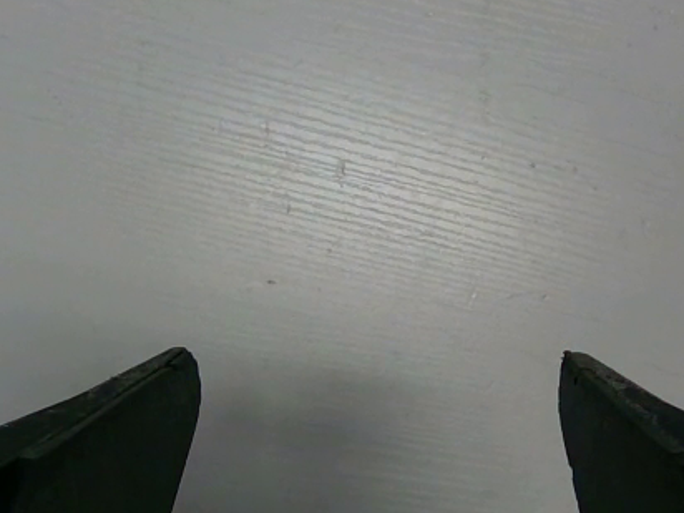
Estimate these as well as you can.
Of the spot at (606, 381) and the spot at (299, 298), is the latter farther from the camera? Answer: yes
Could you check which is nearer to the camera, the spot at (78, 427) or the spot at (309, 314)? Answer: the spot at (78, 427)
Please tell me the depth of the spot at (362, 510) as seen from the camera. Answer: 10.1 in
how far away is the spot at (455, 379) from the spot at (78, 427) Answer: 7.3 in
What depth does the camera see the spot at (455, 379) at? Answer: 10.3 in
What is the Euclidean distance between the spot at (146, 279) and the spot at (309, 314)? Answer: 2.5 in
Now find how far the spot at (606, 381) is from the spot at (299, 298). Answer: 6.2 in
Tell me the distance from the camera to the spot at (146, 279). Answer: 10.0 in
